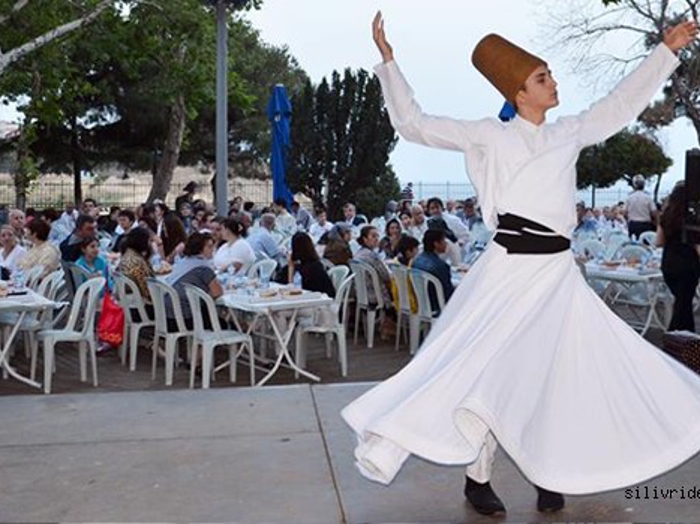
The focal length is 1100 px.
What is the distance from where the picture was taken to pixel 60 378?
897 cm

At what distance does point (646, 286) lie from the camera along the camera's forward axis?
1087 centimetres

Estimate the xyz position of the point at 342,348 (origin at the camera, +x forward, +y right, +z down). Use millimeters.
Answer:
(8959, -62, 703)

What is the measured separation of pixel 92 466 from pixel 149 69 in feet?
86.3

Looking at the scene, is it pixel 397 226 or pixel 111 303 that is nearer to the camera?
pixel 111 303

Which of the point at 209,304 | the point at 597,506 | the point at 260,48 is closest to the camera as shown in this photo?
the point at 597,506

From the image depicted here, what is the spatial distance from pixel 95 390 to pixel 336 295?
2.13 meters

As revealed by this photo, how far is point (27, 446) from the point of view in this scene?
17.8 feet

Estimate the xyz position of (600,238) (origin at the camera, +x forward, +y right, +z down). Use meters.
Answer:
(15.57, 3.51, -0.33)

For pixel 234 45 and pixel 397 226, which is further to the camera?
pixel 234 45

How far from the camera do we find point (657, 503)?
4505 mm

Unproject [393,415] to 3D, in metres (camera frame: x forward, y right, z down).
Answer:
(3.86, 0.15, 0.54)

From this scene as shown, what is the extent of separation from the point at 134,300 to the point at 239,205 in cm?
1077

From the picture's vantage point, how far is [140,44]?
22160 mm

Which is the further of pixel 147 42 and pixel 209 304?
pixel 147 42

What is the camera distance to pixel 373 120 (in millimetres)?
22622

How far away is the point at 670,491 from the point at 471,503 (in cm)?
91

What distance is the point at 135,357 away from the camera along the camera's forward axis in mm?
9435

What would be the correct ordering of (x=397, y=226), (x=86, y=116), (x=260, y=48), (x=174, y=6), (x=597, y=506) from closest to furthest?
(x=597, y=506) → (x=397, y=226) → (x=174, y=6) → (x=86, y=116) → (x=260, y=48)

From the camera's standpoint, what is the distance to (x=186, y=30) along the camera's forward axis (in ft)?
70.0

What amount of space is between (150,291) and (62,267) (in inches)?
68.9

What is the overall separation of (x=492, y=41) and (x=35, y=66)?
18918 mm

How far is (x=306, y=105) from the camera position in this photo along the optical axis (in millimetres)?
22873
